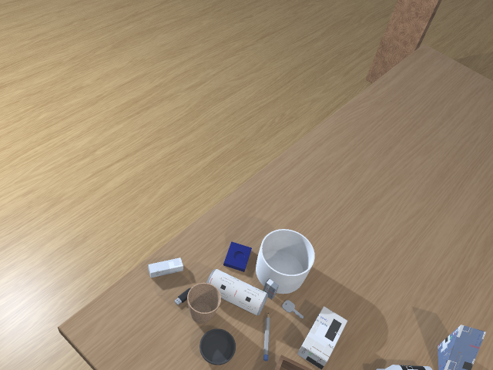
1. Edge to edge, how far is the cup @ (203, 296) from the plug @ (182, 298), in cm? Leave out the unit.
2
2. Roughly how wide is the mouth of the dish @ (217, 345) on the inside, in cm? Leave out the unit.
7
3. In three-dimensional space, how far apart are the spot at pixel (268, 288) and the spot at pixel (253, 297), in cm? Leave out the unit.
5
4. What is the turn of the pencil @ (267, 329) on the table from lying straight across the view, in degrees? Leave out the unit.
86
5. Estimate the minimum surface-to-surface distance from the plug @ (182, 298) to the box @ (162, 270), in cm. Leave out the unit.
5
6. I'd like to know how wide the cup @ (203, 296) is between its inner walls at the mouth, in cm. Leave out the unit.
7
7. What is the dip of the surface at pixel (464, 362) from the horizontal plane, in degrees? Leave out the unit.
53
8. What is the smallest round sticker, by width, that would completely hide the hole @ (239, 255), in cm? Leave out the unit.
3
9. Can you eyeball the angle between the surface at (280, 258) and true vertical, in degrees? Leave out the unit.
90
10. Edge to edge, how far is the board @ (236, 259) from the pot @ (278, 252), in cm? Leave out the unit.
2
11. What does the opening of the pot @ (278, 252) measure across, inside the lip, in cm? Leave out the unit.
12
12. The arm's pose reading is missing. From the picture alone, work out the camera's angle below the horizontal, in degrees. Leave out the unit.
49
